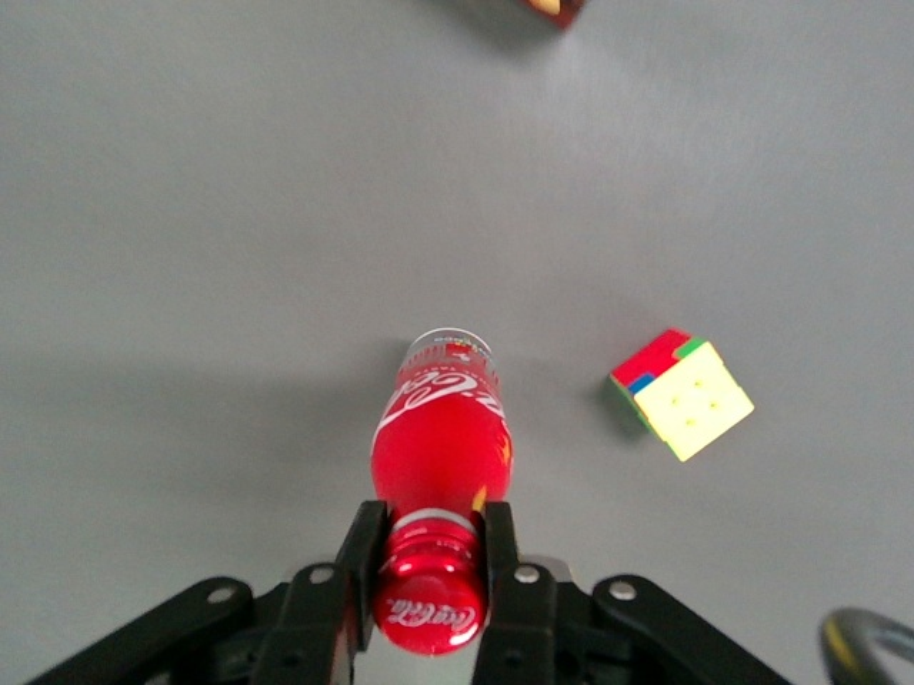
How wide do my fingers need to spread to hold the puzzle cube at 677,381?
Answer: 2.4 inches
